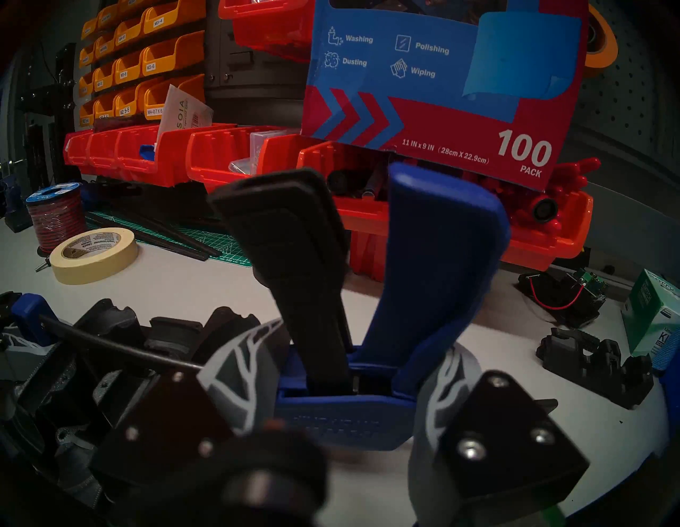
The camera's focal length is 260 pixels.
(1) How far from the smooth blue handle at (441, 265) is the clamp at (331, 405) (cm)? No need to be exact. Write numbers in words.
Solution: Seven centimetres
(2) Now find how far the surface at (249, 239) is from the ribbed black trigger at (290, 257). Give it in cm. No need to be exact. Write numbers in words.
Solution: One centimetre
(3) The surface at (220, 23) is how far from the surface at (418, 133) (cm)? No need to be exact. Write numbers in words.
Solution: Forty-four centimetres
(4) i need the depth for the clamp at (331, 405)
Give it in cm. No need to be exact. Write numbers in words.
Solution: Ten centimetres
(5) Find the depth of the ribbed black trigger at (290, 257). Give it in cm. No need to be exact. Write numbers in words.
Solution: Six centimetres
(6) Check if the smooth blue handle at (441, 265) is closer to camera than the surface at (220, 23).
Solution: Yes
